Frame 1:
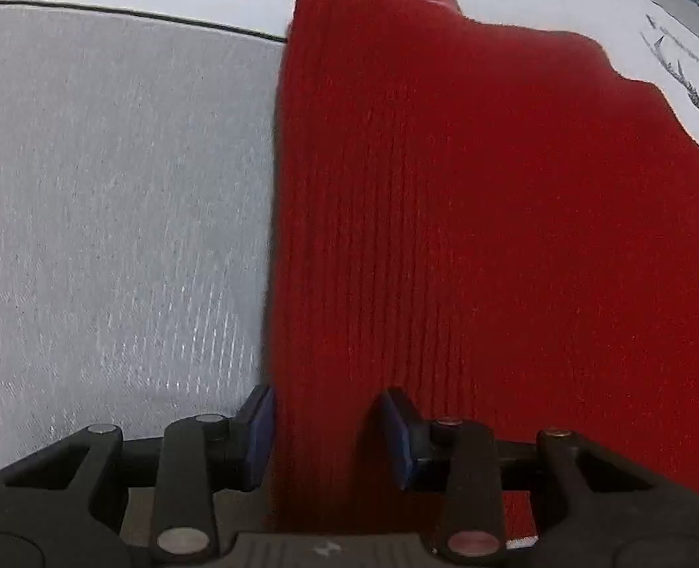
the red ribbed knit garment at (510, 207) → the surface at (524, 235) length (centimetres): 1.7
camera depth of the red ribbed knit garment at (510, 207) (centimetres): 25.1
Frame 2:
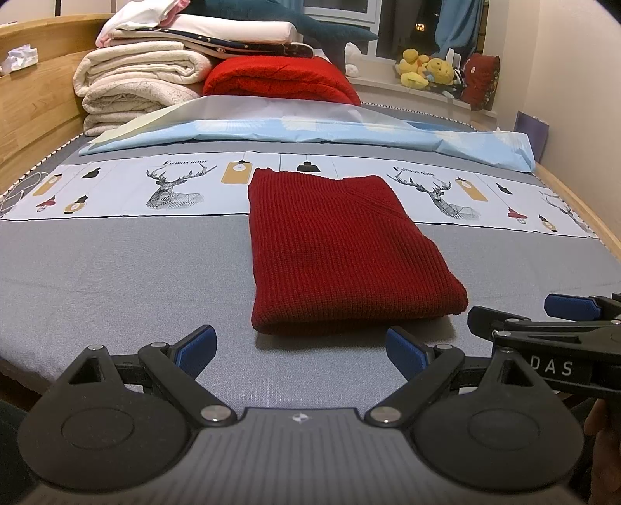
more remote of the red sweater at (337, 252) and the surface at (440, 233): surface at (440, 233)
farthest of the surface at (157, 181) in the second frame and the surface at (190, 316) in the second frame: surface at (157, 181) in the second frame
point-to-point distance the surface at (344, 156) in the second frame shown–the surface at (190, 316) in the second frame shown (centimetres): 62.6
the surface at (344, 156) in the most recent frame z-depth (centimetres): 77.8
